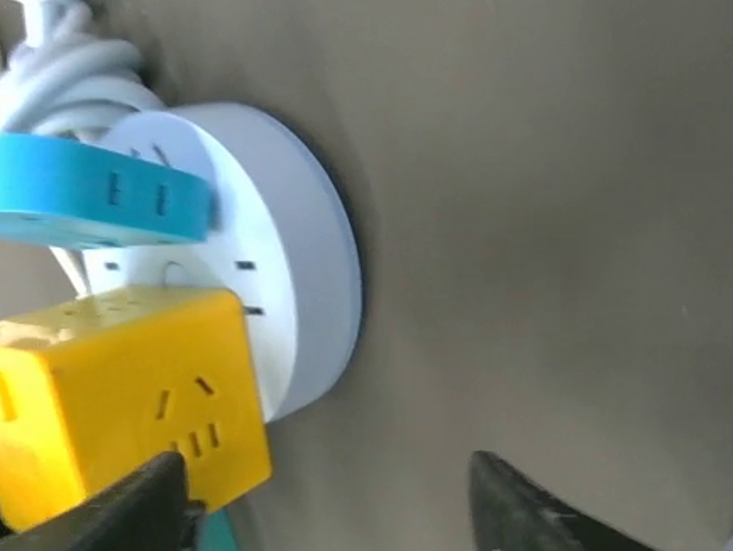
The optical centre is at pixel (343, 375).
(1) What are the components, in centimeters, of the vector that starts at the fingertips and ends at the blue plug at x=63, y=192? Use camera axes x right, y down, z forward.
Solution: (-5.7, -6.0, -0.5)
